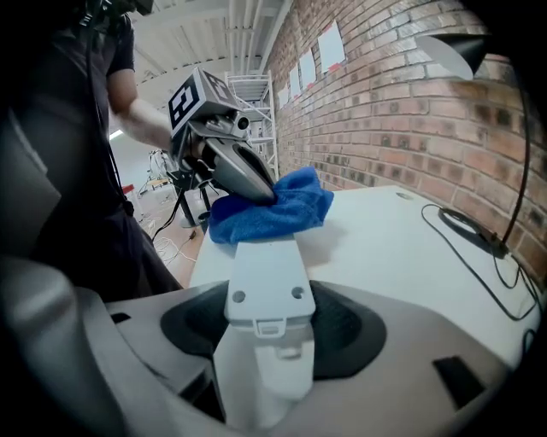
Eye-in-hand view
[INFO] the spot at x=386, y=175 depth (from camera): 15.4 inches
[INFO] range the cloth seen at x=272, y=215 to the power strip seen at x=263, y=281: 2.4 inches
[INFO] Euclidean the spot at x=186, y=177–the spot at x=386, y=175: 24.5 inches
[INFO] more distant of the cloth seen at x=272, y=215 / the spot at x=158, y=189: the spot at x=158, y=189
[INFO] the spot at x=158, y=189 to the spot at x=320, y=270 straight line: 188.0 inches
[INFO] the power strip seen at x=263, y=281 distance from viewpoint: 3.4 inches
[INFO] camera range gap the spot at x=186, y=177 over the spot at x=320, y=270: 1.5 inches
[INFO] greater camera distance (the spot at x=275, y=224, the spot at x=187, y=245): the spot at x=187, y=245
